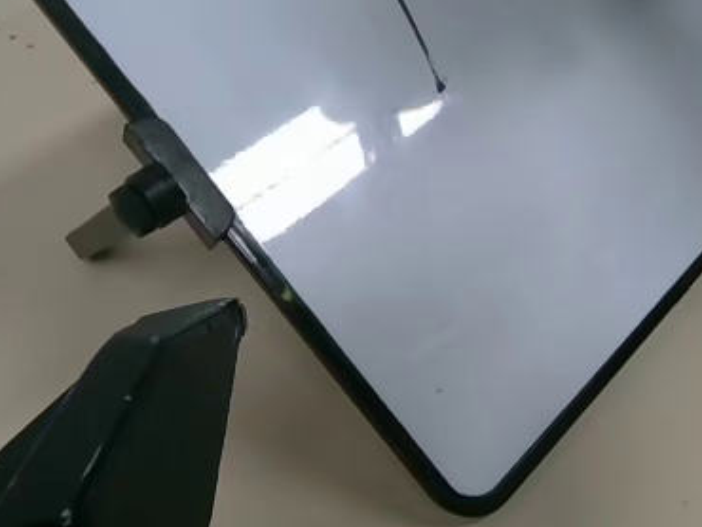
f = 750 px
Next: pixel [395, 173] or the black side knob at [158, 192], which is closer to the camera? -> That would be the black side knob at [158, 192].
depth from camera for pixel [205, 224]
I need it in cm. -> Estimated at 17.5 cm.
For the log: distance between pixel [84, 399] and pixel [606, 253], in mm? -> They're about 175 mm apart.
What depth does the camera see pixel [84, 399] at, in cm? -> Maybe 7.2 cm.
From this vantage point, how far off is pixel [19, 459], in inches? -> Looks like 2.6 in.
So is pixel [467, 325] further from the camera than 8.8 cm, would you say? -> Yep.
